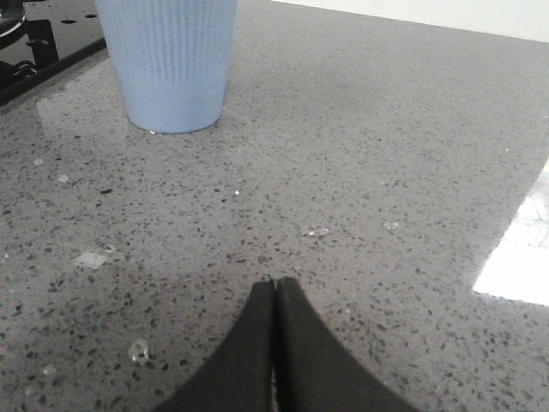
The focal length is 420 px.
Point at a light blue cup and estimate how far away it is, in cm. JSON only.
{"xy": [168, 46], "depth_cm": 20.3}
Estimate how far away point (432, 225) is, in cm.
19.9
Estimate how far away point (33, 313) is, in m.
0.141
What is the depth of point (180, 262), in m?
0.165
